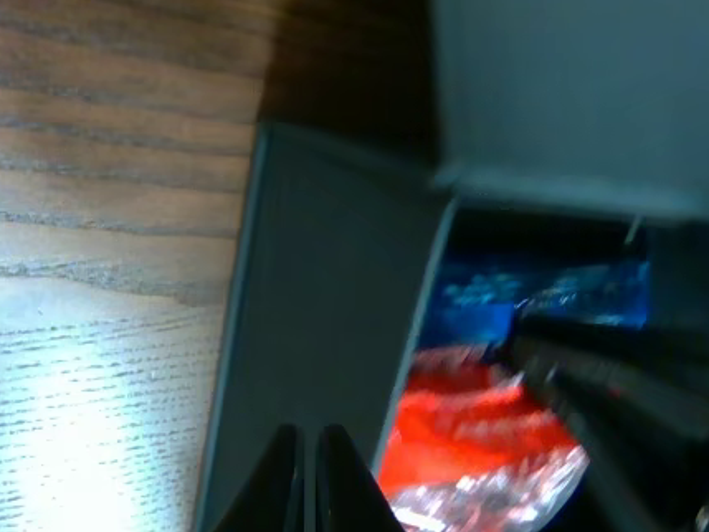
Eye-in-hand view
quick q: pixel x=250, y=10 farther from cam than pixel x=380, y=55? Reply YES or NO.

NO.

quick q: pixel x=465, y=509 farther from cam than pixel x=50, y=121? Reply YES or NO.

YES.

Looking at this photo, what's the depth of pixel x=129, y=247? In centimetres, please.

14.9cm.

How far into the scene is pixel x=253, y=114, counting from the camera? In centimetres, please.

15.3cm.

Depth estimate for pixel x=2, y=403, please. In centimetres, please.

14.6cm.

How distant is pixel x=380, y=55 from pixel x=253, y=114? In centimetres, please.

4.5cm.

